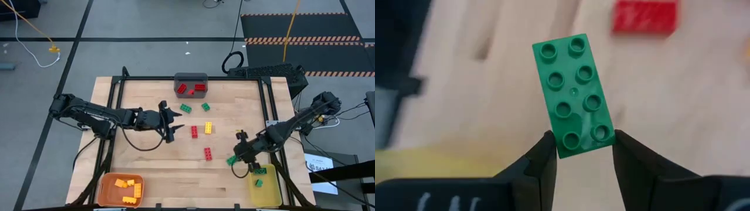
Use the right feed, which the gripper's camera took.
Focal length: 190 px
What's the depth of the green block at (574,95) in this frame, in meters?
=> 0.104m from the camera.
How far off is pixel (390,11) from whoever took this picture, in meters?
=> 0.249m or so.
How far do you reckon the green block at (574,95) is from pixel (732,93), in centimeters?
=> approx 19.2cm
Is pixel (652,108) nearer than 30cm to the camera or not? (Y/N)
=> Y
